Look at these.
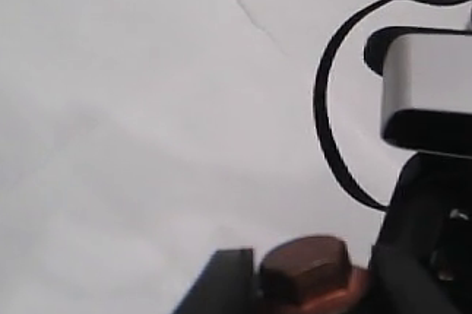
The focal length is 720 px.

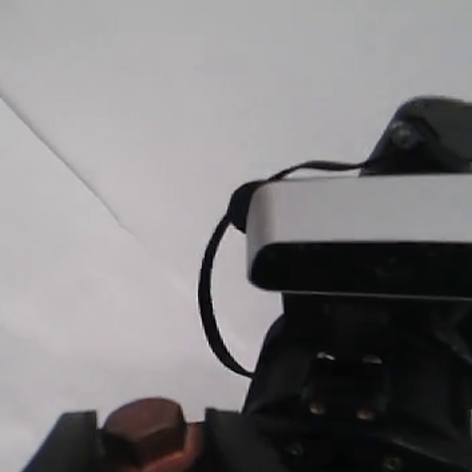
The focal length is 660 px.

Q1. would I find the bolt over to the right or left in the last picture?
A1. Left.

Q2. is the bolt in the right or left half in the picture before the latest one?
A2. Right.

